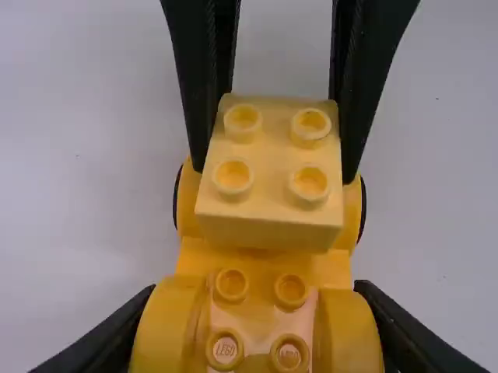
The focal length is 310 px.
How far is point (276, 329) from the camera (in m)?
0.083
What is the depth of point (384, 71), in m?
0.069
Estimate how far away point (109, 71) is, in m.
0.172
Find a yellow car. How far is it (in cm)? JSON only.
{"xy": [263, 263], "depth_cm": 9.1}
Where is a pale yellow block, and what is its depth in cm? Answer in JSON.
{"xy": [268, 210], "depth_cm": 7.0}
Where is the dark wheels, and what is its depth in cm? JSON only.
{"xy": [363, 211], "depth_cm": 10.1}
